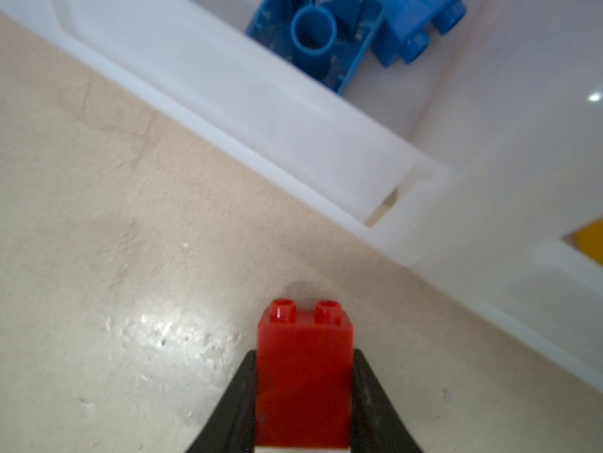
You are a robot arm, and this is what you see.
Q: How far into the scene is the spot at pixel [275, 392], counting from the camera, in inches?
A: The spot at pixel [275, 392] sits about 3.2 inches away.
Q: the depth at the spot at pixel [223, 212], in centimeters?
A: That's 10.0 centimeters.
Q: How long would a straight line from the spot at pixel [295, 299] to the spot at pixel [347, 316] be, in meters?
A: Looks like 0.021 meters.
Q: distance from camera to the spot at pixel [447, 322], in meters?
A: The depth is 0.100 meters.
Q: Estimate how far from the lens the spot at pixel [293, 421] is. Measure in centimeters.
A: Around 8.1 centimeters.
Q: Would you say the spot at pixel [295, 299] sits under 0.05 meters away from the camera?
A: No
